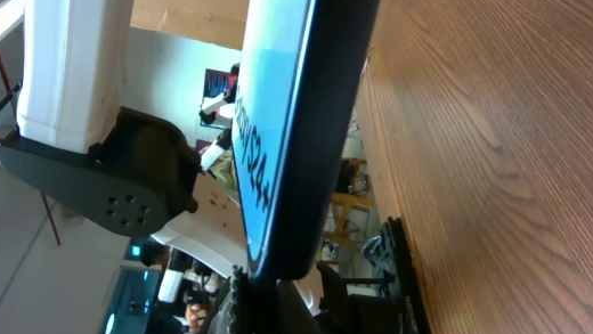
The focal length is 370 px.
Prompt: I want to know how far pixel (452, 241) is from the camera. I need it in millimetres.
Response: 439 millimetres

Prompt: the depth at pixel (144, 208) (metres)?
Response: 0.277 metres

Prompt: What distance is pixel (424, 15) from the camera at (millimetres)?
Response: 604 millimetres

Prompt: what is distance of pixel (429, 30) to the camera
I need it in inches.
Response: 22.9 inches

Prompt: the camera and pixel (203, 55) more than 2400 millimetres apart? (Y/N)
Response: Y

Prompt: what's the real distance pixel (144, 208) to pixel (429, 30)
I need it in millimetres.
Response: 506 millimetres

